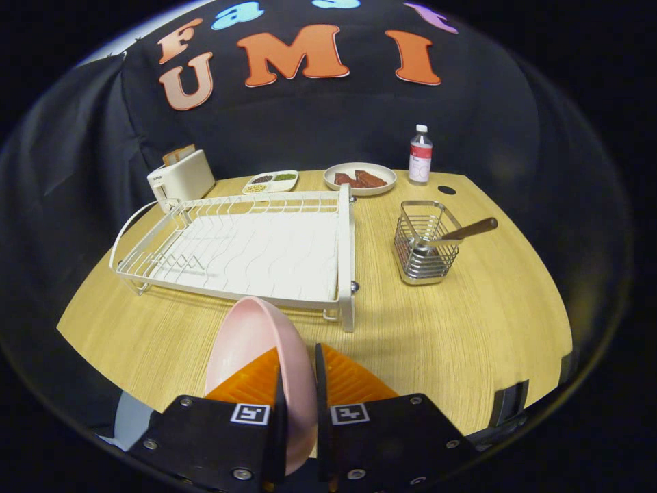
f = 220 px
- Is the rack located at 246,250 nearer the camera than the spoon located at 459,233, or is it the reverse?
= spoon
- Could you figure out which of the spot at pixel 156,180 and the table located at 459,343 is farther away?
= spot at pixel 156,180
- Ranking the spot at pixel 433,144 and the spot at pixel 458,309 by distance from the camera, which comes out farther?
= spot at pixel 433,144
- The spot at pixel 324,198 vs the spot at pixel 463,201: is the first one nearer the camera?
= yep
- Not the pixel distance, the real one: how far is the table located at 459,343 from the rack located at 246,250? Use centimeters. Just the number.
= 36.8
